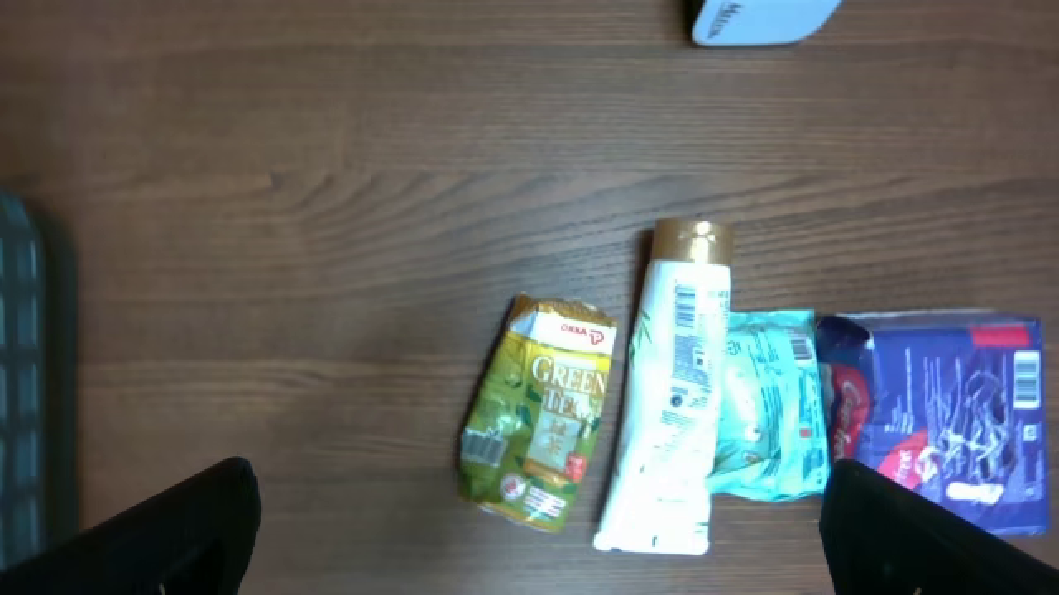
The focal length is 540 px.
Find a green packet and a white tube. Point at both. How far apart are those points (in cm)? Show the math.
Green packet: pixel (770, 460), depth ≈ 32.2 cm
White tube: pixel (656, 513), depth ≈ 33.1 cm
Gap across the image ≈ 7.5 cm
Depth gap = 33.1 - 32.2 = 0.9 cm
Distance = sqrt(gap across the image^2 + depth gap^2) = sqrt(7.5^2 + 0.9^2) = 7.6 cm
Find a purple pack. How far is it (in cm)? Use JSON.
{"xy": [932, 374], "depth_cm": 30.7}
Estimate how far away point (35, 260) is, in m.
0.295
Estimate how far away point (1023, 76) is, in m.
0.388
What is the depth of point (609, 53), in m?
0.371
